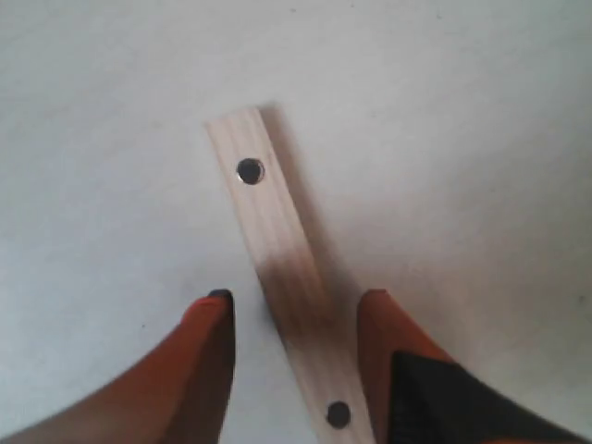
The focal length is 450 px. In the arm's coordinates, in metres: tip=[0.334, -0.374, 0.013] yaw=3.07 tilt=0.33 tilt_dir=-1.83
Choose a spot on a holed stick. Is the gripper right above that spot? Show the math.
Holed stick: at (278, 268)
Where the gripper would land: (298, 312)
Gap right in the image ≈ -0.005 m
Gap up in the image ≈ 0.012 m
Image right, in the arm's axes = (cos(yaw), sin(yaw)) = (cos(3.07), sin(3.07)) = (-0.997, 0.072)
Image up, in the arm's axes = (-sin(yaw), cos(yaw)) = (-0.072, -0.997)
Move = gap right * image right + gap up * image up = -0.005 * (-0.997, 0.072) + 0.012 * (-0.072, -0.997) = (0.004, -0.012) m
Goal = tip + move = (0.334, -0.374) + (0.004, -0.012) = (0.338, -0.386) m
Distance to move = sqrt(0.004^2 + (-0.012)^2) = 0.013 m
Lined up (within 0.02 m)? 0.013 < 0.02, so yes
